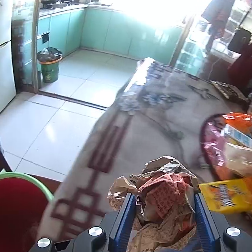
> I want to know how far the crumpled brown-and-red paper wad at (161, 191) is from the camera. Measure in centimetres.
Approximately 10 centimetres.
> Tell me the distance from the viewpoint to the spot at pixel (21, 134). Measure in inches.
Its depth is about 51 inches.
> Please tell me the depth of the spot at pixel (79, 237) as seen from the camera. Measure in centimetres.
The spot at pixel (79, 237) sits about 7 centimetres away.
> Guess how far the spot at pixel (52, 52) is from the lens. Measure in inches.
It's about 69 inches away.
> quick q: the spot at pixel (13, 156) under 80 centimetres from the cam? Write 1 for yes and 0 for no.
0
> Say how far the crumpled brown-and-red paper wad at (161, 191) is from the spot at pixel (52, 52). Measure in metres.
That's roughly 2.06 metres.
